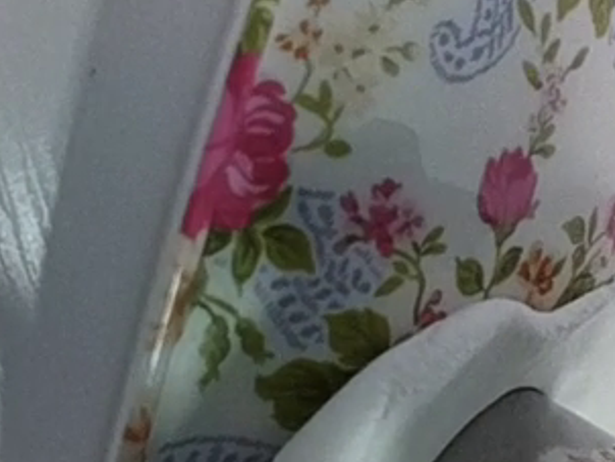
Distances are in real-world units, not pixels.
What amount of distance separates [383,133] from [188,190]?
0.038 m

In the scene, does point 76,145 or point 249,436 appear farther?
point 249,436

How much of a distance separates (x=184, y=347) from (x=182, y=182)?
0.068 feet

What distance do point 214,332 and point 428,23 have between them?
0.166 feet

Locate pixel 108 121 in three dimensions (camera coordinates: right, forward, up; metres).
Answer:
(-0.021, 0.071, 0.012)

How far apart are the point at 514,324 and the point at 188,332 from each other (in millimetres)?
50

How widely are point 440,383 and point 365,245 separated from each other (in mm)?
22

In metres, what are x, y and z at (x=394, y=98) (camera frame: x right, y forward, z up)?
(0.012, 0.092, 0.018)

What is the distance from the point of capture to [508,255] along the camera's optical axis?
0.387 feet

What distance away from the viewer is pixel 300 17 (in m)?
0.080

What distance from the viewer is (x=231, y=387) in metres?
0.090

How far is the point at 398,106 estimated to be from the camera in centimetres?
9.3

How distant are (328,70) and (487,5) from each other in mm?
31

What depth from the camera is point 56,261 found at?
7.2 centimetres

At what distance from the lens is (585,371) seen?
5.15 inches

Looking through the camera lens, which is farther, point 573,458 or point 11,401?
point 573,458

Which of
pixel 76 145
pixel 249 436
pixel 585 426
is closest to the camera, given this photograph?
pixel 76 145

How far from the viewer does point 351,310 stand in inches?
3.89

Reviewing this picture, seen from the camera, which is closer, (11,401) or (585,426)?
(11,401)

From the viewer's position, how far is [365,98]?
8.9cm

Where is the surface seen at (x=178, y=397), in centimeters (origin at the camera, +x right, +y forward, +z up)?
(-1.6, 8.5, -2.1)

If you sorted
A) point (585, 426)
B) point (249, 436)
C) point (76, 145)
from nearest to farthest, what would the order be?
point (76, 145), point (249, 436), point (585, 426)

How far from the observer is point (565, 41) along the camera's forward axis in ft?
0.365
